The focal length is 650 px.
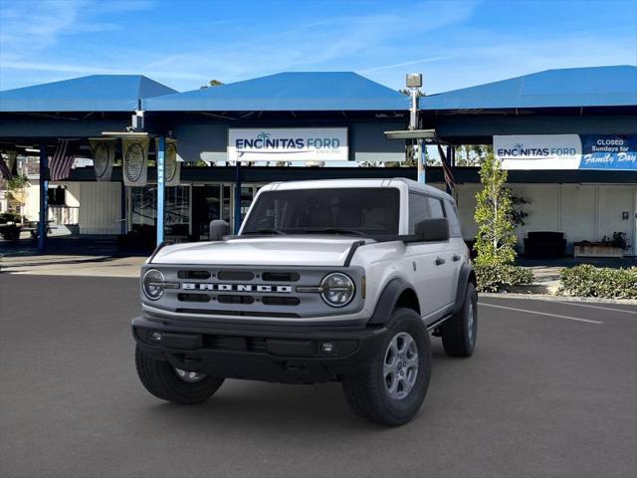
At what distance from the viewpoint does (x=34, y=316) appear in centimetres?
1041

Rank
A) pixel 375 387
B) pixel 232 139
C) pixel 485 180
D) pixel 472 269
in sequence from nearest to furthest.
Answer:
1. pixel 375 387
2. pixel 472 269
3. pixel 485 180
4. pixel 232 139

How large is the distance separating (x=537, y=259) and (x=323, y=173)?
9371mm

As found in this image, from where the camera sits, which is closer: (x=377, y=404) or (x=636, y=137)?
(x=377, y=404)

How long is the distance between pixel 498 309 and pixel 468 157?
45.1 metres

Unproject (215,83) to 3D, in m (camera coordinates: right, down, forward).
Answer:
(-8.26, -12.49, 51.84)

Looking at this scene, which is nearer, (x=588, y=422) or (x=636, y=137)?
(x=588, y=422)

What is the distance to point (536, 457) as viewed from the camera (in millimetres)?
4320

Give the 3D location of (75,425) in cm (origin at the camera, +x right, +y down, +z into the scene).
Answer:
(-187, 143, 496)

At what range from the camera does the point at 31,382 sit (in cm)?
624

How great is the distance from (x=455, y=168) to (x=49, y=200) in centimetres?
2252

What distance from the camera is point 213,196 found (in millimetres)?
31422

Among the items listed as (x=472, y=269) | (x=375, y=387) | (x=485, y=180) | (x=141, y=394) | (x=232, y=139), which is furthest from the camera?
(x=232, y=139)

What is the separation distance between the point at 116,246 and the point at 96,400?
24.7m

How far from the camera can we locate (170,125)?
810 inches

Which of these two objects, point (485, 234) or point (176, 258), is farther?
point (485, 234)

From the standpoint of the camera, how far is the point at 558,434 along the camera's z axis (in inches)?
189

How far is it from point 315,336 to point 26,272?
16.3m

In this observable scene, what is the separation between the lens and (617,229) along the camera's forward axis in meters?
26.1

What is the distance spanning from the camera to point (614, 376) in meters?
6.64

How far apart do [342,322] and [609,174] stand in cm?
2404

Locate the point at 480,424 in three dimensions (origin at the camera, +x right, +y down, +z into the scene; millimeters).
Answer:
(1255, 1440, 5016)

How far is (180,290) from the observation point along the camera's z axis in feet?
15.6
